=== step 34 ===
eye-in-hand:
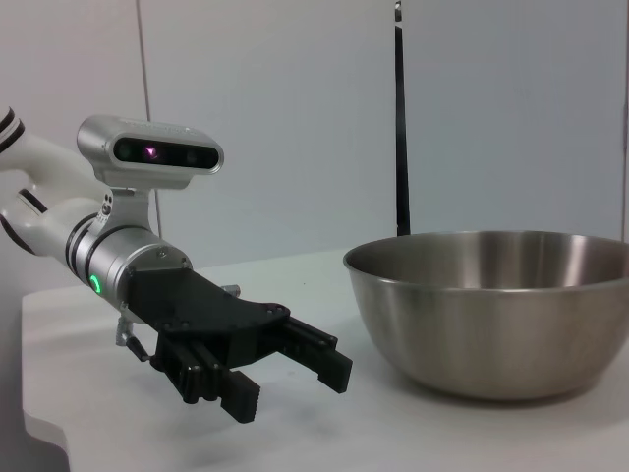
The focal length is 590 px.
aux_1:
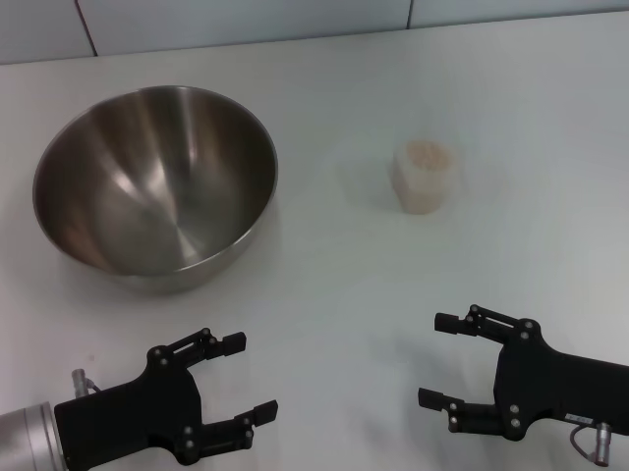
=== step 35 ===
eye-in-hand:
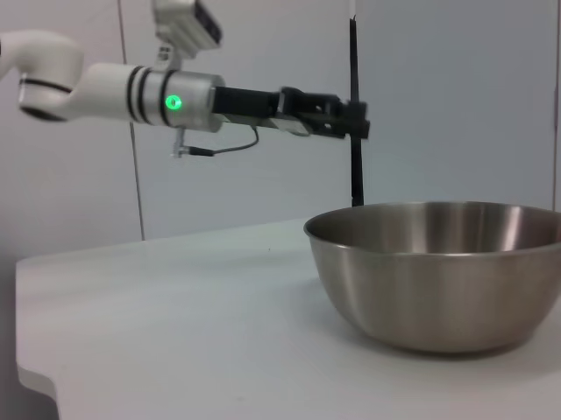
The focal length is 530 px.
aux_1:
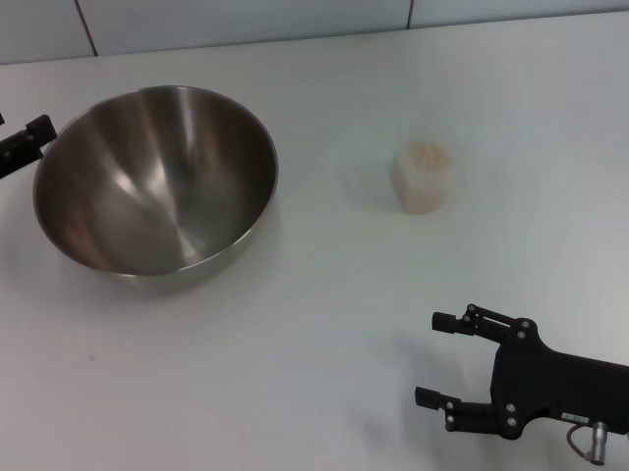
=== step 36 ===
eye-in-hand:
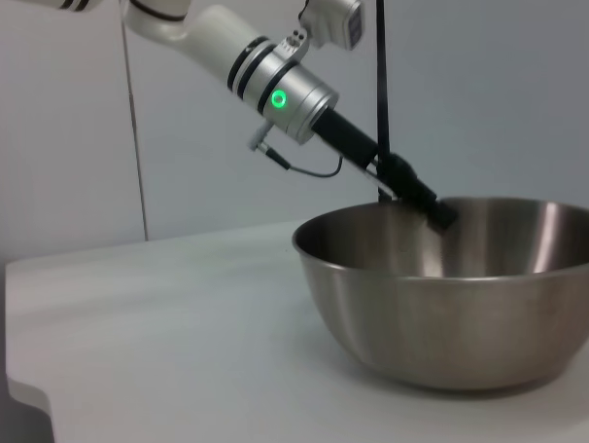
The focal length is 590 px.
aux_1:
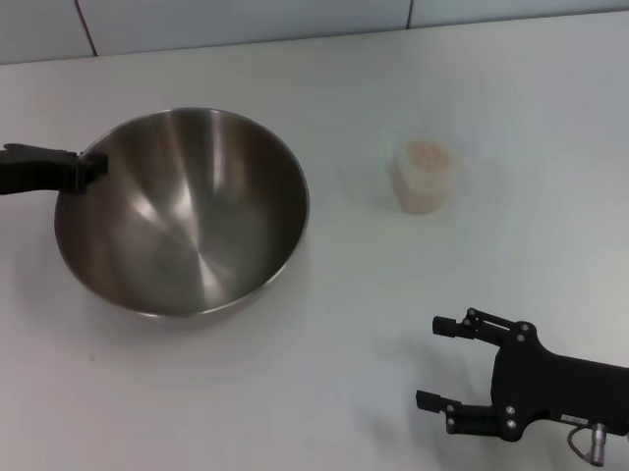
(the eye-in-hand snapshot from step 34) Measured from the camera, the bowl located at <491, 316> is 35 cm away.
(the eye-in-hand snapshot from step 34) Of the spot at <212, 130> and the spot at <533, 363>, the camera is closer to the spot at <533, 363>.
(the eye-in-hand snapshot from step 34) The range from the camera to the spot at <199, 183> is 86 cm.
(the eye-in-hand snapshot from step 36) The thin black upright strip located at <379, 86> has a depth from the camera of 99 cm.
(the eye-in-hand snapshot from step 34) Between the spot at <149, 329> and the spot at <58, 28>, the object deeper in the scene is the spot at <58, 28>.
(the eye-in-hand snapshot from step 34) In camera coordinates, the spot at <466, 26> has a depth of 83 cm.
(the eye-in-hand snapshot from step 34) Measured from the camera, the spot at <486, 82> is 81 cm away.
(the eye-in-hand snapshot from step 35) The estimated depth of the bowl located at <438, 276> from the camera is 35 cm.
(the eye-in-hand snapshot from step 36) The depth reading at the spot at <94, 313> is 54 cm.
